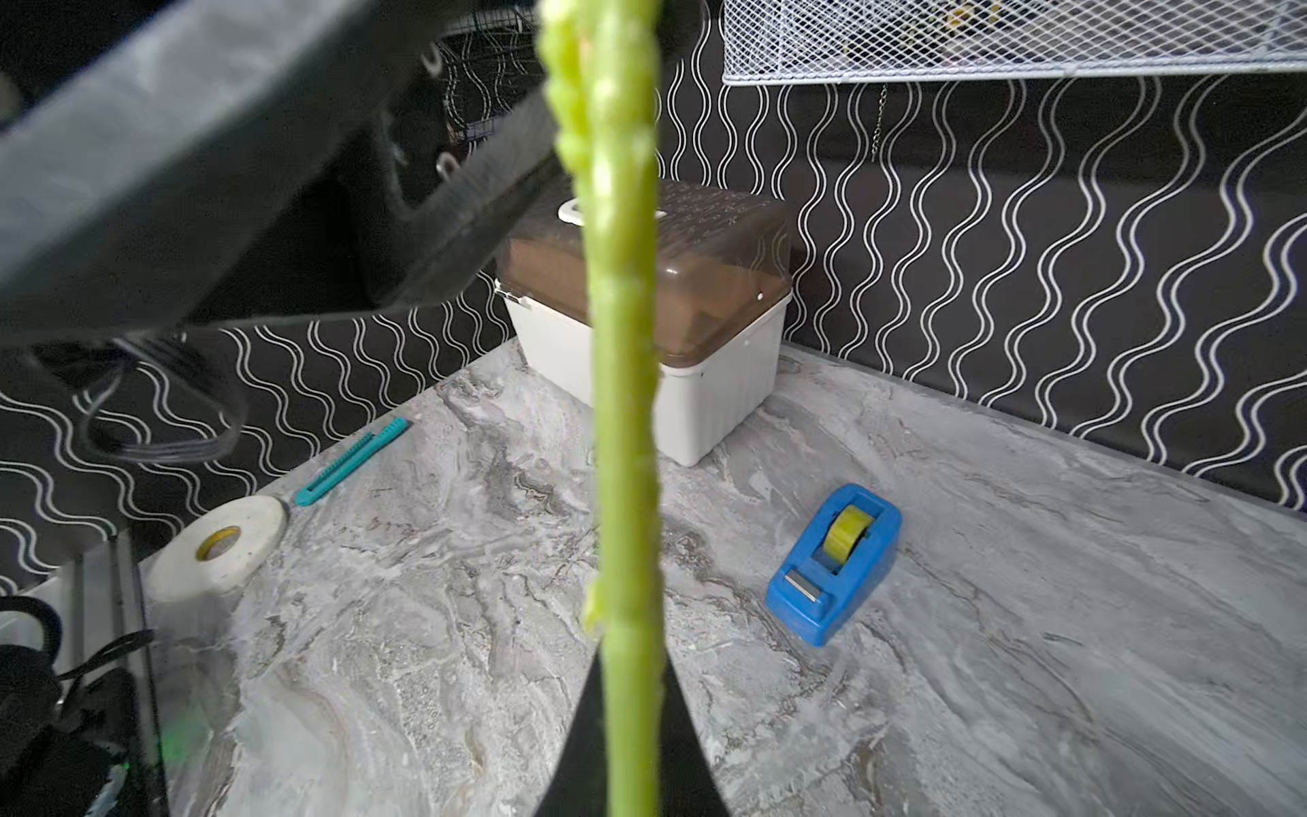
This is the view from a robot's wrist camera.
I'd like the real length of the blue tape dispenser at <832, 571>, please. Reply in plain English.
I'd guess 12.5 cm.
Which of these is closer to the viewer: the blue tape dispenser at <832, 571> or the white roll? Reply in plain English.
The blue tape dispenser is closest.
Distance of the blue tape dispenser at <832, 571> relative to the white roll at <215, 554>? Reply in plain English.
My estimate is 63.6 cm.
